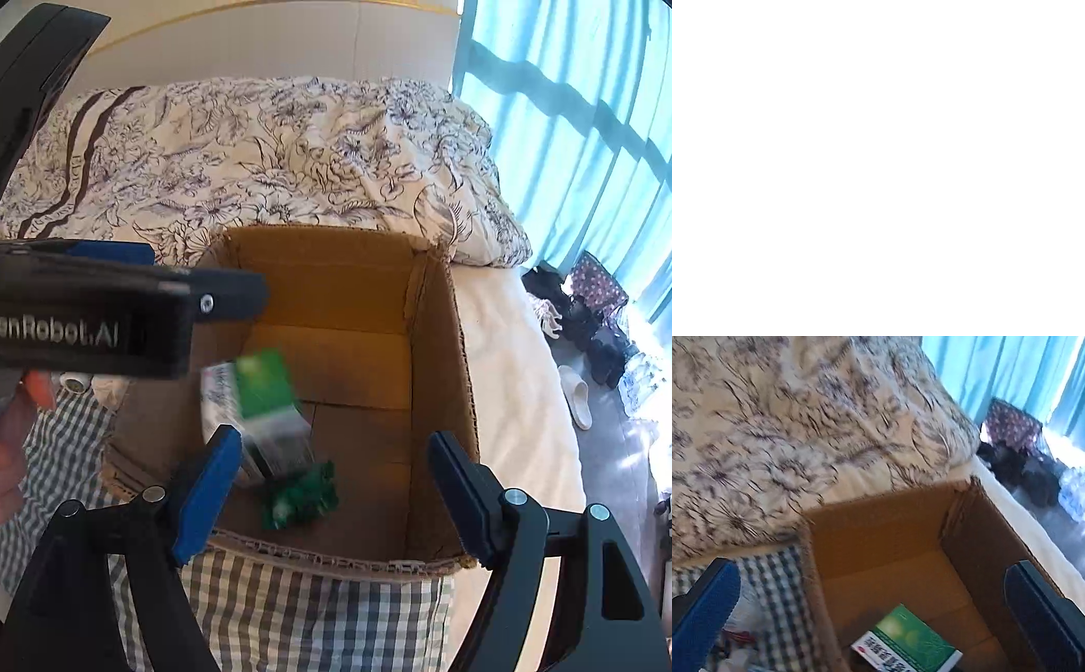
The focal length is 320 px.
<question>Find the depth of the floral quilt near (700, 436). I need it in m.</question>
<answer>roughly 0.482 m</answer>
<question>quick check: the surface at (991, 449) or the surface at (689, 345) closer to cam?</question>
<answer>the surface at (689, 345)</answer>
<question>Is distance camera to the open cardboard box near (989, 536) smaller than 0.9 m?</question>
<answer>yes</answer>
